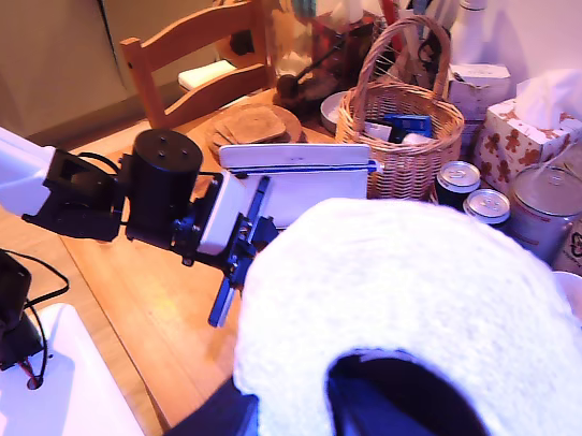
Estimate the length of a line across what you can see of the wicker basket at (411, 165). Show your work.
Real size ≈ 19.0 cm
Opposite edges: (340, 106), (457, 108)
Apparent size = √((457 - 340)² + (108 - 106)²) = 117 px
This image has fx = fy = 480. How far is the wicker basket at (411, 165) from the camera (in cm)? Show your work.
Distance from the camera = focal length × real size / apparent size = 480 × 19.0 / 117 = 77.9 cm
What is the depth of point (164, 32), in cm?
92.8
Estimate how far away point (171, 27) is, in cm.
93.8
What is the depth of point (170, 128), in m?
1.005
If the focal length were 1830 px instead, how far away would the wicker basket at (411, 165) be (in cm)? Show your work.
Distance from the camera = focal length × real size / apparent size = 1830 × 19.0 / 117 = 297.2 cm
